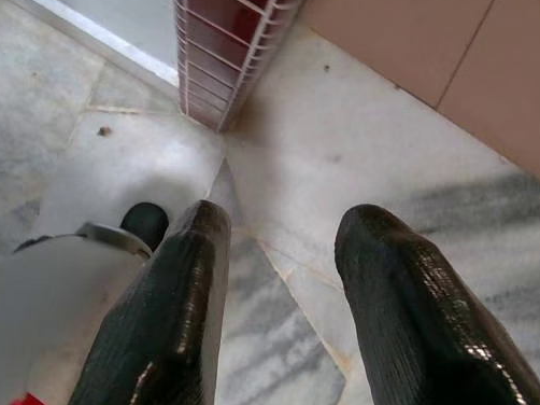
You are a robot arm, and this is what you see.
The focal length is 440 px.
camera to the point at (273, 275) distance pls 66.5 centimetres
From the camera, how far is the point at (142, 101)? 62.3 centimetres
Estimate how far from the lens the point at (194, 194) is. 64.0 centimetres
Find the depth of the point at (28, 234). 59.6 centimetres
What's the camera depth reading for the point at (427, 254)? 7.4 centimetres
Estimate the distance from the camera to the point at (202, 233). 7.8 centimetres
